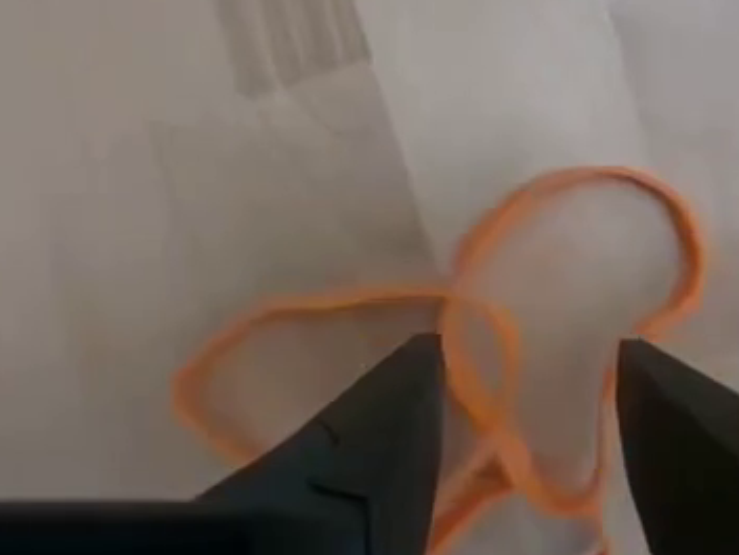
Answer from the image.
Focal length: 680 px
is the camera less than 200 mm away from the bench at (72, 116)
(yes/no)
yes

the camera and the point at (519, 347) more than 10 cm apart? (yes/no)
yes

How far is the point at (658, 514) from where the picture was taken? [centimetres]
8.4 cm

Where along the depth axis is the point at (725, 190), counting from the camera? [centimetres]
12.4 cm

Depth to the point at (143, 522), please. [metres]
0.037 m

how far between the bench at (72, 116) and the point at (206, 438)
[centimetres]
7.1 cm

